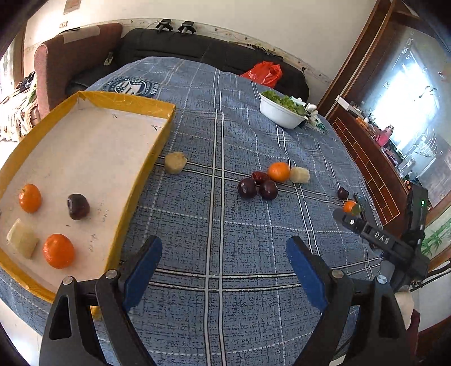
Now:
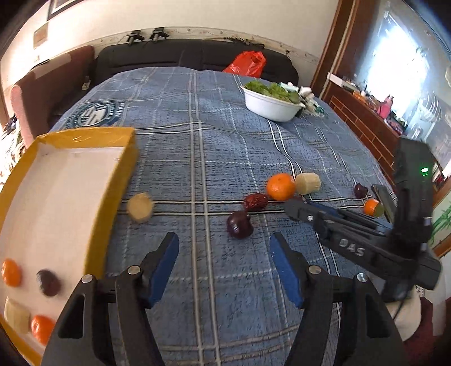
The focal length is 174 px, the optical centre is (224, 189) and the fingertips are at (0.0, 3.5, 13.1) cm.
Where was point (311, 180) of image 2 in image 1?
[303, 172]
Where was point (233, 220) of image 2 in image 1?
[243, 183]
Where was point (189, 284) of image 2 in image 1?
[205, 223]
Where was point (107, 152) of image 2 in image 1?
[146, 119]
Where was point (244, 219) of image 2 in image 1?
[251, 185]
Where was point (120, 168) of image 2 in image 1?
[162, 133]
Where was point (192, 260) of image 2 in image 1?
[210, 205]
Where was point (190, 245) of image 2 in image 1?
[209, 196]
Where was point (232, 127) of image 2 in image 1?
[247, 123]
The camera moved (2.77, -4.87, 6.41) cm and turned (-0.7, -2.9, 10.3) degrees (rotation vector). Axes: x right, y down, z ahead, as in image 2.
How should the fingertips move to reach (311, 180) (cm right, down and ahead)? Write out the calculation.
Same point in image 1: (303, 172)
Lens distortion: too large to triangulate
Depth ≈ 22.6 cm
Right of the camera ≈ 12.4 cm
Down from the camera ≈ -1.3 cm
Offset = (right, down, depth) - fingertips = (12.4, -1.3, 22.6) - (0.0, 3.5, 13.1) = (12.4, -4.8, 9.5) cm
Between the fingers? no
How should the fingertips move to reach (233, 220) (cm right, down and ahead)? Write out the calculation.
Same point in image 1: (243, 183)
Lens distortion: small
Corrected for the turn = (243, 183) rotated by (0.7, 2.9, -10.3) degrees = (250, 177)
Parallax in y = 177 - 220 = -43 px
Pixels from centre = 177 - 189 = -12 px
Depth = (focal length · move down - pixels from centre · move ahead) / parallax = (174 · (-4.87) - (-12) · 6.41) / (-43) = (-847.38 - (-76.92)) / (-43) = -770.46 / (-43) = 17.9 cm
Right of the camera = (x - centre x) · depth / focal length = (233 - 224) · 17.9 / 174 = 0.9 cm
Down from the camera = (y - centre y) · depth / focal length = (220 - 189) · 17.9 / 174 = 3.2 cm
Offset = (right, down, depth) - fingertips = (0.9, 3.2, 17.9) - (0.0, 3.5, 13.1) = (0.9, -0.3, 4.8) cm
Between the fingers? no
